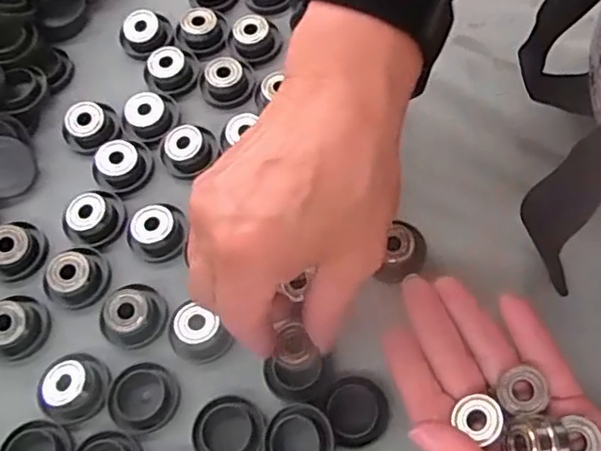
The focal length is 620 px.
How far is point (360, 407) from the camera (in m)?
0.283
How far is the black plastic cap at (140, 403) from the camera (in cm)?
29.4
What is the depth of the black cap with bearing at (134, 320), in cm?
30.9
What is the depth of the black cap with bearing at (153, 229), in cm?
32.8
